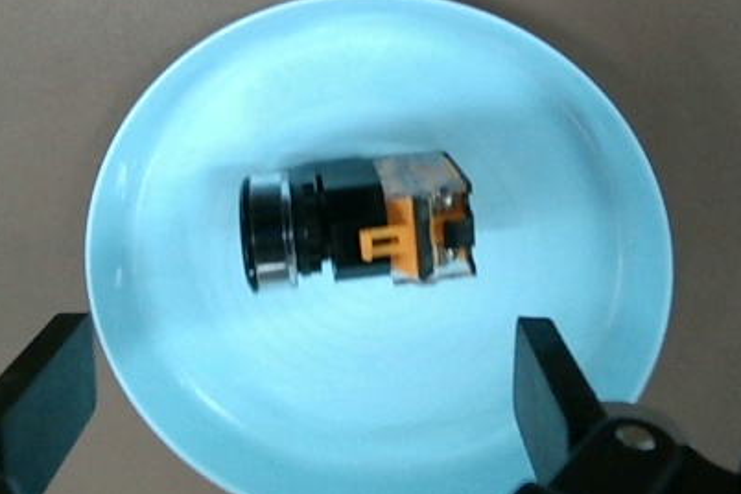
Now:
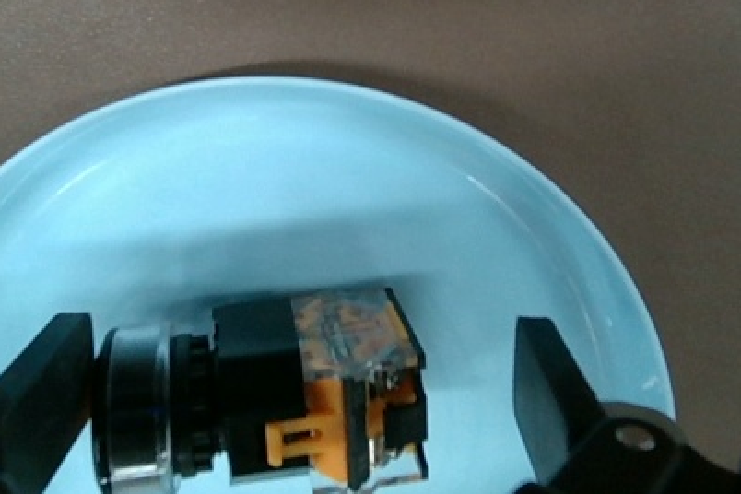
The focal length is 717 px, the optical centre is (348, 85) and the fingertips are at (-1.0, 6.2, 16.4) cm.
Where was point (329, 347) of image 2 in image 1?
[402, 183]
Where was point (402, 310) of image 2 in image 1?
[456, 163]
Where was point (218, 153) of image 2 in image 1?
[321, 52]
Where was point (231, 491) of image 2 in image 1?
[336, 288]
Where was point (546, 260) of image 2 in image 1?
[570, 126]
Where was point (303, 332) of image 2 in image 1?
[383, 176]
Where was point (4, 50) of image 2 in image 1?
out of view
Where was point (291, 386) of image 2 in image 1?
[376, 205]
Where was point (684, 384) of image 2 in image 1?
[681, 220]
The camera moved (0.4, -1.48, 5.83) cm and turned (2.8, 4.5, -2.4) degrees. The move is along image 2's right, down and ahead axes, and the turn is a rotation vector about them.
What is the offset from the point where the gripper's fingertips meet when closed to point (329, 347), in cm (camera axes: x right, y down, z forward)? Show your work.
Match in image 1: (402, 183)
Lens distortion: small
Corrected for the turn = (402, 183) rotated by (-2.8, -4.5, 2.4) degrees = (341, 220)
Parallax in y = 220 − 347 = -127 px
Pixels from centre = 220 − 85 = 135 px
Depth = (focal length × move down − pixels from centre × move ahead) ÷ parallax = (717 × (-1.48) − 135 × 5.83) ÷ (-127) = (-1061.16 − 787.05) ÷ (-127) = -1848.21 ÷ (-127) = 14.6 cm
Right of the camera = (x − centre x) × depth ÷ focal length = (329 − 348) × 14.6 ÷ 717 = -0.4 cm
Down from the camera = (y − centre y) × depth ÷ focal length = (347 − 85) × 14.6 ÷ 717 = 5.3 cm
Offset = (right, down, depth) − fingertips = (-0.4, 5.3, 14.6) − (-1.0, 6.2, 16.4) = (0.6, -0.9, -1.8) cm
Between the fingers? maybe
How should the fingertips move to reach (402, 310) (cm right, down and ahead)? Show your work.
Match in image 1: (456, 163)
Lens distortion: small
Corrected for the turn = (456, 163) rotated by (-2.8, -4.5, 2.4) degrees = (395, 201)
Parallax in y = 201 − 310 = -109 px
Pixels from centre = 201 − 85 = 116 px
Depth = (focal length × move down − pixels from centre × move ahead) ÷ parallax = (717 × (-1.48) − 116 × 5.83) ÷ (-109) = (-1061.16 − 676.28) ÷ (-109) = -1737.44 ÷ (-109) = 15.9 cm
Right of the camera = (x − centre x) × depth ÷ focal length = (402 − 348) × 15.9 ÷ 717 = 1.2 cm
Down from the camera = (y − centre y) × depth ÷ focal length = (310 − 85) × 15.9 ÷ 717 = 5.0 cm
Offset = (right, down, depth) − fingertips = (1.2, 5.0, 15.9) − (-1.0, 6.2, 16.4) = (2.2, -1.2, -0.5) cm
Between the fingers? maybe
